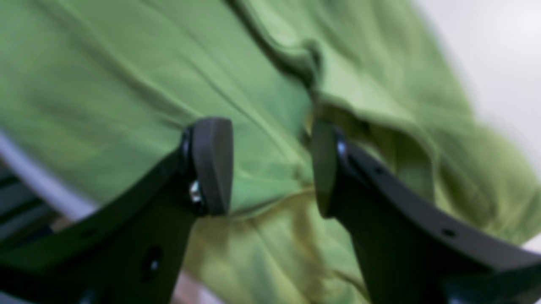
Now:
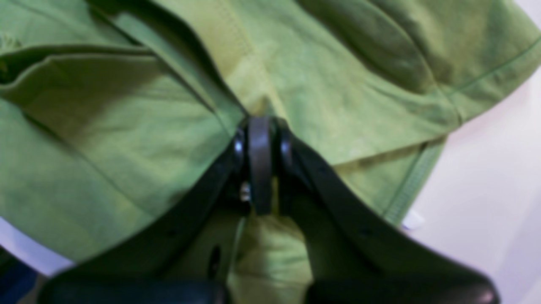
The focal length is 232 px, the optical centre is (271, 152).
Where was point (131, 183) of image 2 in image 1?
[264, 231]
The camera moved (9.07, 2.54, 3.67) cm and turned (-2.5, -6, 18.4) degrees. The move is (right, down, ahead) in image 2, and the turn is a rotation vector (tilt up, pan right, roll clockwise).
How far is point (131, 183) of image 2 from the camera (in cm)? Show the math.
Same point in image 1: (264, 231)
Lens distortion: small
Without the rotation = (264, 231) rotated by (2.5, 6, -18.4) degrees = (311, 215)
Parallax in x = 311 − 131 = 180 px
Pixels from centre = 311 − 271 = 40 px
Depth = (focal length × move right − pixels from centre × move ahead) ÷ parallax = (232 × 9.07 − 40 × 3.67) ÷ 180 = (2104.24 − 146.8) ÷ 180 = 1957.44 ÷ 180 = 10.9 cm
